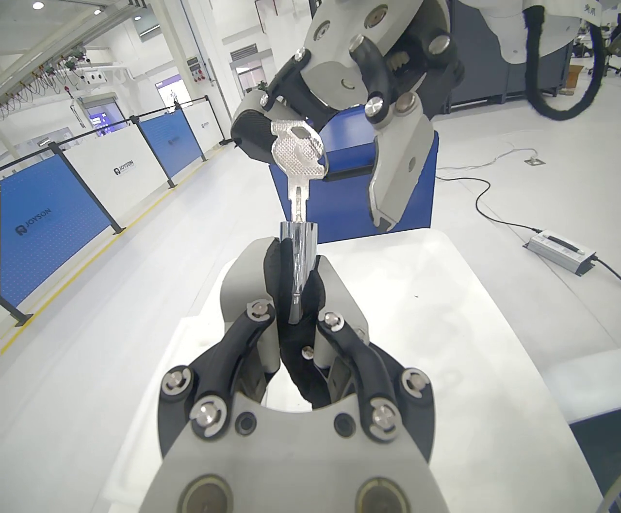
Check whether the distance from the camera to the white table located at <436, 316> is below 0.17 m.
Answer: no
